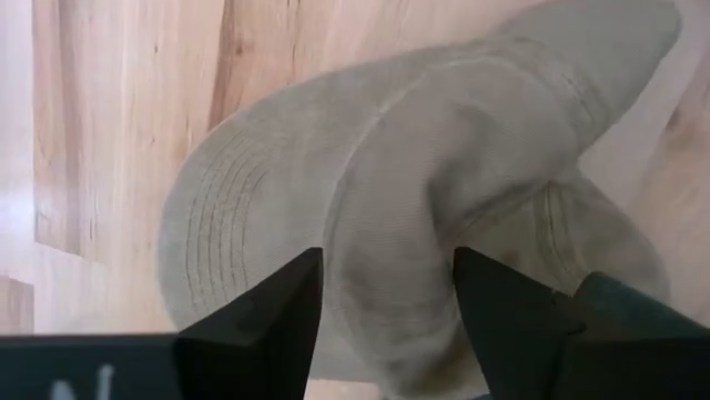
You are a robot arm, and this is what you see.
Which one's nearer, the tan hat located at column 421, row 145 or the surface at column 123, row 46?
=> tan hat located at column 421, row 145
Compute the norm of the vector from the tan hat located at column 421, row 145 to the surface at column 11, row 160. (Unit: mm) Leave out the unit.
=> 204
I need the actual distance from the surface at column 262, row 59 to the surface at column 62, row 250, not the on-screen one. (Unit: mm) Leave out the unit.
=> 148
